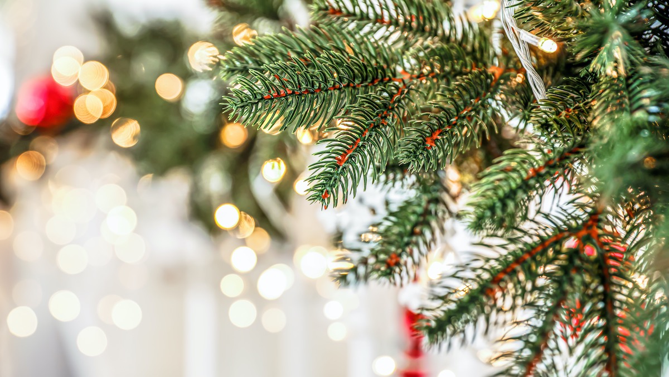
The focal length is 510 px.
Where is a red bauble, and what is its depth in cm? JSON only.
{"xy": [44, 103], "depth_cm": 63.6}
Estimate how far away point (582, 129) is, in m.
0.26
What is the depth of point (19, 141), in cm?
64.6
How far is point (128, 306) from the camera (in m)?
0.93
